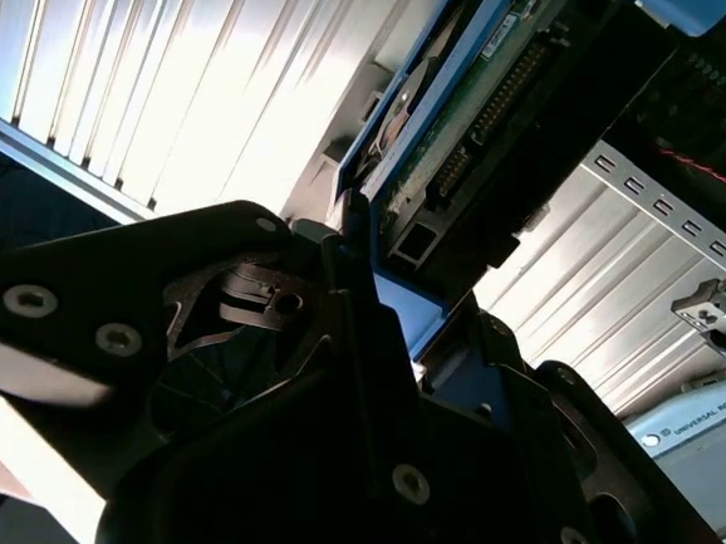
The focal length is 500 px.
Prompt: How much farther into the scene does the spot at (601, 314) lie than the spot at (709, 300)?
A) 8.2 cm
B) 34.3 cm
C) 70.2 cm
D) 16.8 cm
Response: D)

Prompt: Can you tell how far the spot at (163, 130) is from the camera?
A) 140.7 cm
B) 48.6 cm
C) 82.7 cm
Response: B)

Prompt: Which has the larger depth value, the spot at (38, 442) or the spot at (270, 49)?
A) the spot at (270, 49)
B) the spot at (38, 442)
Response: A)

Prompt: Where along the depth axis is the spot at (637, 103), counting from the camera?
A) 39.9 cm
B) 79.2 cm
Response: A)

Prompt: Between the spot at (601, 314) and the spot at (38, 442), how far is it?
A) 29.7 cm
B) 9.1 cm
C) 16.4 cm
D) 53.7 cm
Response: D)

